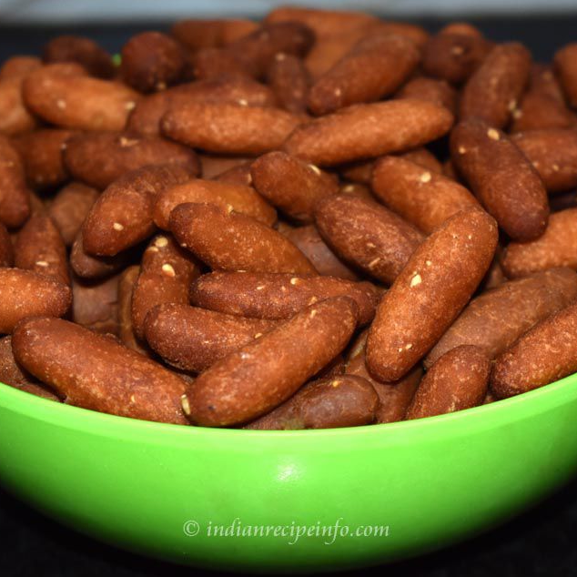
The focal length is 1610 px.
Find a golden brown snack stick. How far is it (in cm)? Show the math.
Location: (278, 294)
Edge pixels: (190, 292), (379, 298)
Size in the image = √((379 − 190)² + (298 − 292)²) = 189 px
Real size ≈ 3.8 cm
Depth = focal length × real size ÷ size in the image = 1610 × 3.8 ÷ 189 = 32.4 cm
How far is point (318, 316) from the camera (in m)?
0.31
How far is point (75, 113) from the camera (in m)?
0.38
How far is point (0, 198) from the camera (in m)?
0.36
